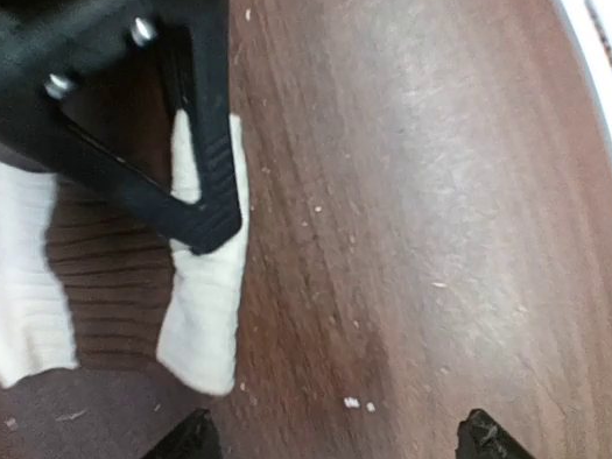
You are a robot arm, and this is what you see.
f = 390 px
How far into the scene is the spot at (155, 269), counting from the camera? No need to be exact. 13 cm or so.
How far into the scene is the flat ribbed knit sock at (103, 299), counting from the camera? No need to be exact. 13 cm or so.
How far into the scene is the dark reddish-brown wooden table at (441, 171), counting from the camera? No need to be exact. 12 cm or so.
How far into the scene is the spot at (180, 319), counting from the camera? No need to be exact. 12 cm or so.
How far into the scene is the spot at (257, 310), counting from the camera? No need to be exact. 13 cm or so.
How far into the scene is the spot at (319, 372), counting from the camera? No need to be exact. 13 cm or so.
